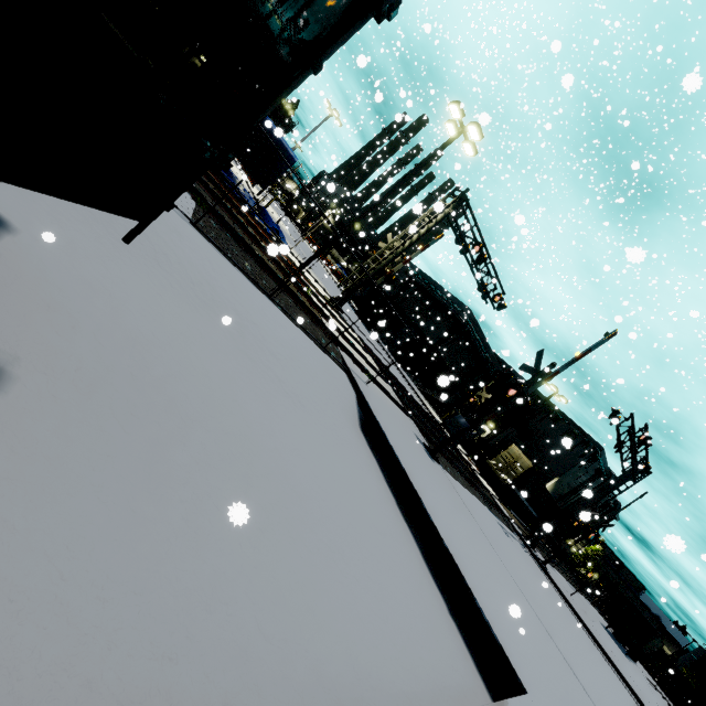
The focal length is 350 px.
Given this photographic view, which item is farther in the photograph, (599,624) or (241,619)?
(599,624)

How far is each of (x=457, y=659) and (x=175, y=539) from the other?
438cm

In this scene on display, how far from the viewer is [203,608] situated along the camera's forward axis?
2.19 metres

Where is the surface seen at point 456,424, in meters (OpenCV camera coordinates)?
(3.45, 2.38, 11.81)

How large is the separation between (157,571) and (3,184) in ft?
12.4

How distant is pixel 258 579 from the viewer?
2688 mm

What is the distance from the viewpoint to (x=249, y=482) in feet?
11.2

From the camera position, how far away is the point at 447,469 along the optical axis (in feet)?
50.5

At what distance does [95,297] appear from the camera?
10.9ft

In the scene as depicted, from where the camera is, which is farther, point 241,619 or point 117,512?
point 241,619

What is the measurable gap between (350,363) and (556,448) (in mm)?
58413

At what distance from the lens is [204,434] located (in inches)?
131

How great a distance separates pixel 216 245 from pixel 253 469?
4946 millimetres

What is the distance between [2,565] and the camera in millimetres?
1541

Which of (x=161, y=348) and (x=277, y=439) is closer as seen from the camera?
(x=161, y=348)

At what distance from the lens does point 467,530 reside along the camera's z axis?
8570mm

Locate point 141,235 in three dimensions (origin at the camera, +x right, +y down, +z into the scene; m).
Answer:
(-2.99, -1.66, 4.99)

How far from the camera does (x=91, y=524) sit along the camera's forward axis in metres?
1.96

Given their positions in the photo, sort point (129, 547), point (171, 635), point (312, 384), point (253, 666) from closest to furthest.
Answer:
point (171, 635) < point (129, 547) < point (253, 666) < point (312, 384)

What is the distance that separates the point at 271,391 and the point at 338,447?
169cm

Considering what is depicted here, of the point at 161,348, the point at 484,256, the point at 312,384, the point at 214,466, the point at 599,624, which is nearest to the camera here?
the point at 214,466

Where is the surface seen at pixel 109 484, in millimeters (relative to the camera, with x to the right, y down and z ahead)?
(-1515, 821, 2199)

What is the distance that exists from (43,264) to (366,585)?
14.7ft
